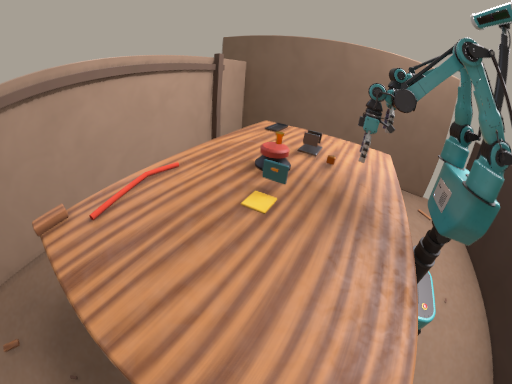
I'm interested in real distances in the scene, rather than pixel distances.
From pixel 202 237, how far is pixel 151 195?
25.6 centimetres

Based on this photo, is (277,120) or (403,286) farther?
(277,120)

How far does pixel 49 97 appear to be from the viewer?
836mm

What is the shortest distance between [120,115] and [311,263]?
1.854 meters

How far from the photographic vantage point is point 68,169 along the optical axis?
117.3cm

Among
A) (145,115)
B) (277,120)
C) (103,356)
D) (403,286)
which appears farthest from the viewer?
(277,120)

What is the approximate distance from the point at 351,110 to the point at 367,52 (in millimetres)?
845

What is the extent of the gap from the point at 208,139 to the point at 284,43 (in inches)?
69.61

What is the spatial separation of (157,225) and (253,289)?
0.295 meters

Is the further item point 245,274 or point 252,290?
point 245,274

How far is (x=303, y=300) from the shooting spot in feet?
1.165

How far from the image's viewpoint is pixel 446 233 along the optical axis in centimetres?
59.6

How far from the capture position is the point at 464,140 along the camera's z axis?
23.92 inches

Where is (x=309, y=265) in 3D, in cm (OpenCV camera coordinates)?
(11.8, 16.2, 43.2)

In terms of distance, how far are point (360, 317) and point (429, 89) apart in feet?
2.370

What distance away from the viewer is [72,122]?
108.7 cm

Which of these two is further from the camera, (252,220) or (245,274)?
(252,220)

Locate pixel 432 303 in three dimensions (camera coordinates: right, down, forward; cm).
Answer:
(105.0, 66.3, 79.9)

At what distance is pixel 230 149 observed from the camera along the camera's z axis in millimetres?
980

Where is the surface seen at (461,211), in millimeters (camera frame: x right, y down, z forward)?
(778, 74, 516)

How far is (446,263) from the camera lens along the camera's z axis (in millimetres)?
1337

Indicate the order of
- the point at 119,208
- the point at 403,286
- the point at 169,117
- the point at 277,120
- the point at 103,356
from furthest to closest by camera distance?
1. the point at 277,120
2. the point at 169,117
3. the point at 103,356
4. the point at 119,208
5. the point at 403,286

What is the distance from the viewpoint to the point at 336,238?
20.12 inches
